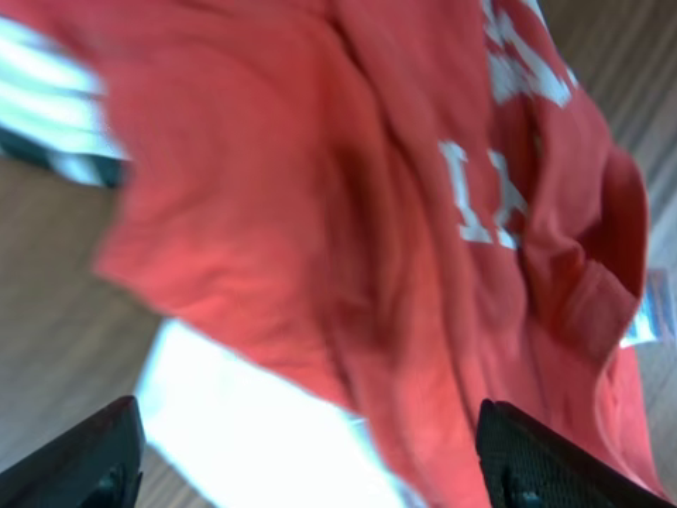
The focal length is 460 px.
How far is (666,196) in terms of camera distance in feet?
0.742

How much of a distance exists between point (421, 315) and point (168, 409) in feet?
0.335

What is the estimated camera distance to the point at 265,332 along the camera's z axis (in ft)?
0.570

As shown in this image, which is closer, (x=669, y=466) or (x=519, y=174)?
(x=519, y=174)

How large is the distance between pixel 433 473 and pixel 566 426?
0.060m

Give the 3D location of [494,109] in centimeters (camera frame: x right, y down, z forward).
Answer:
(6.4, -6.0, 19.1)

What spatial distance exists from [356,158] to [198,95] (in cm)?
6.2

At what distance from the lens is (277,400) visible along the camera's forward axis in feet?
0.576

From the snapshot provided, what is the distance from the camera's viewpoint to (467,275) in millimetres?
176

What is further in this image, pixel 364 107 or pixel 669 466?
pixel 669 466

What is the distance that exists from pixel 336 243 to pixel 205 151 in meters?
0.059

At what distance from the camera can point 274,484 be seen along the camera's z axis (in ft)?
0.588

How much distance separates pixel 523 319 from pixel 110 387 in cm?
16.5

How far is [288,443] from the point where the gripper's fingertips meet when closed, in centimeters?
9.3

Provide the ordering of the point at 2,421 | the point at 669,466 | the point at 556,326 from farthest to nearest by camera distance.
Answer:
the point at 669,466 → the point at 556,326 → the point at 2,421

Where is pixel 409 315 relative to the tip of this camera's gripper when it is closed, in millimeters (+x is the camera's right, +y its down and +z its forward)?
(30, -12, 77)

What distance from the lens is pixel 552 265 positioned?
19.1cm

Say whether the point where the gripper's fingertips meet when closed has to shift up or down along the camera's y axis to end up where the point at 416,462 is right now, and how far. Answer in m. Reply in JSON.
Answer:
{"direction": "down", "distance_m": 0.045}

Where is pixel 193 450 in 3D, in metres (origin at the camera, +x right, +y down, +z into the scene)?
(-0.055, 0.076, 0.173)

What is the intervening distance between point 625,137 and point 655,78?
35 millimetres

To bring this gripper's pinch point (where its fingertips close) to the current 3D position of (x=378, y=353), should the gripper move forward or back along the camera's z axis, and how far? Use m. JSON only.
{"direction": "forward", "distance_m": 0.079}

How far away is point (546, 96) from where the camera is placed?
0.618 feet

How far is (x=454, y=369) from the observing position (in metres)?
0.176

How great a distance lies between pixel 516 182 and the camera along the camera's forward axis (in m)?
0.194

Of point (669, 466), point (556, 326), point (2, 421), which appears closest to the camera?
point (2, 421)

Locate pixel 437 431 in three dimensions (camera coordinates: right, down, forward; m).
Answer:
(0.037, 0.067, 0.174)

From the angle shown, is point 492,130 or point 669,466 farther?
point 669,466
